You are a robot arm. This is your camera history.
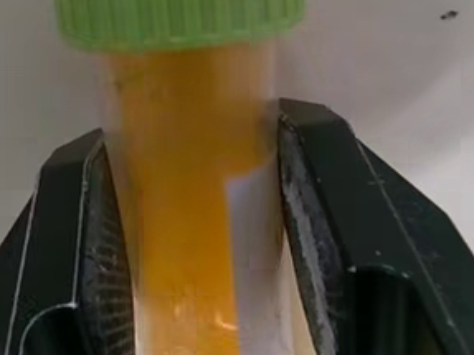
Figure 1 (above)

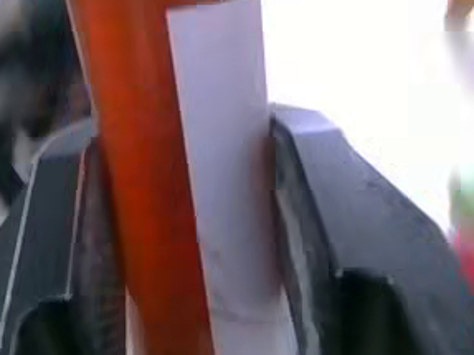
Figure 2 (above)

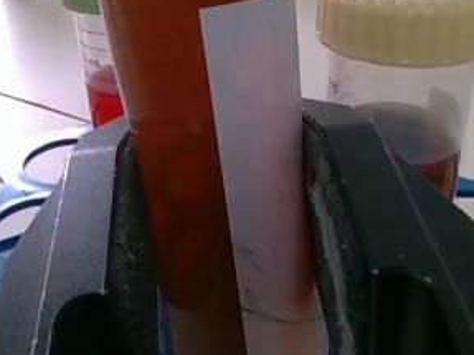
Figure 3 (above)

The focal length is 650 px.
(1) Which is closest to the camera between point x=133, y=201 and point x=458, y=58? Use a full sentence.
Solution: Between point x=133, y=201 and point x=458, y=58, the one that comes first in depth is point x=133, y=201.
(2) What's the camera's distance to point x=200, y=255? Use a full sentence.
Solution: The image puts point x=200, y=255 at a depth of 8.9 cm.
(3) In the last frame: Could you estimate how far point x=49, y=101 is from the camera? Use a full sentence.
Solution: The camera depth at point x=49, y=101 is 33.3 cm.
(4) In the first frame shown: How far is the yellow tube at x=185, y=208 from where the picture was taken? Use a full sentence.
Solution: The camera is separated from the yellow tube at x=185, y=208 by 8.8 cm.
